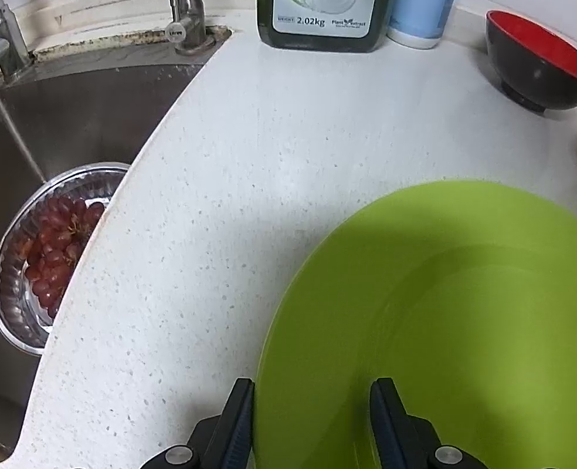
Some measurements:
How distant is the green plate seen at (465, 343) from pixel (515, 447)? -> 0.050 metres
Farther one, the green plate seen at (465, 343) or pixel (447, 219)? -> pixel (447, 219)
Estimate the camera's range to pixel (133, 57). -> 0.319 metres
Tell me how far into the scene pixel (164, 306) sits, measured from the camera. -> 0.148 metres
